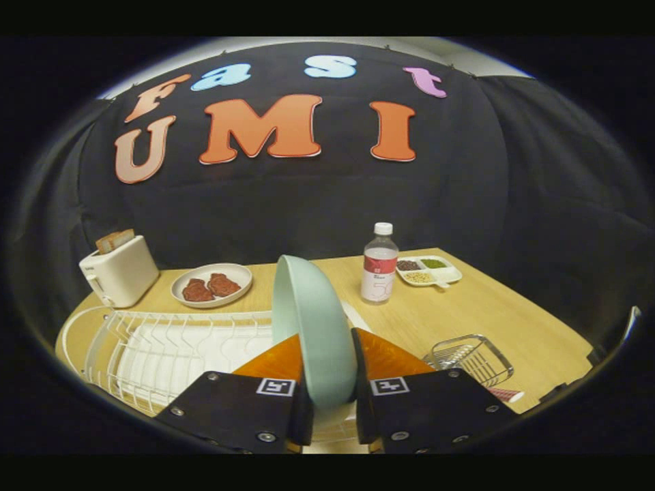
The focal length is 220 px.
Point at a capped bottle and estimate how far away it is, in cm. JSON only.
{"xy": [379, 264], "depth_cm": 38.1}
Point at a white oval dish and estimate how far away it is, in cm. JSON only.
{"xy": [212, 284], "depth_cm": 44.1}
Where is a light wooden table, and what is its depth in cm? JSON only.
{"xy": [497, 320], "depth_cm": 31.1}
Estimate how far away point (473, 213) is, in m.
0.687
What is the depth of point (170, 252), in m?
0.600
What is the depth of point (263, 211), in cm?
60.2
